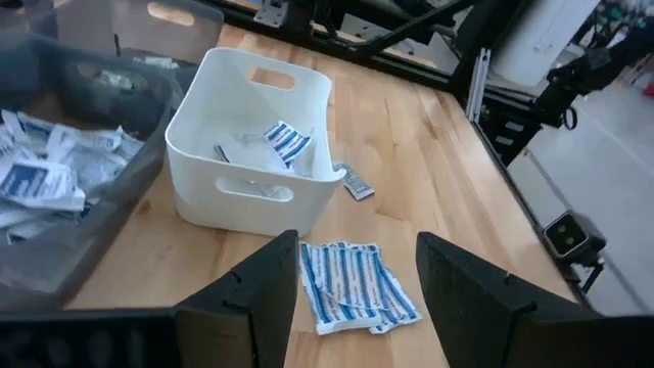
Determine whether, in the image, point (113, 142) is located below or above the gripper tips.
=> above
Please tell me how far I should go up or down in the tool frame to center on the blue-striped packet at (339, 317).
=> 12.6 centimetres down
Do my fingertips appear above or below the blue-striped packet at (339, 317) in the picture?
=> above
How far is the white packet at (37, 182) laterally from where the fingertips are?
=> 20.5 centimetres left
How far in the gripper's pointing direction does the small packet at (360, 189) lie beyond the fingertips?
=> 26.1 centimetres
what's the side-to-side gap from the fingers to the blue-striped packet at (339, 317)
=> 0.3 centimetres left
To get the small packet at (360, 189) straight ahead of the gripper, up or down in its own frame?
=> down
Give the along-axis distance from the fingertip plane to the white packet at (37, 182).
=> 10.9 centimetres
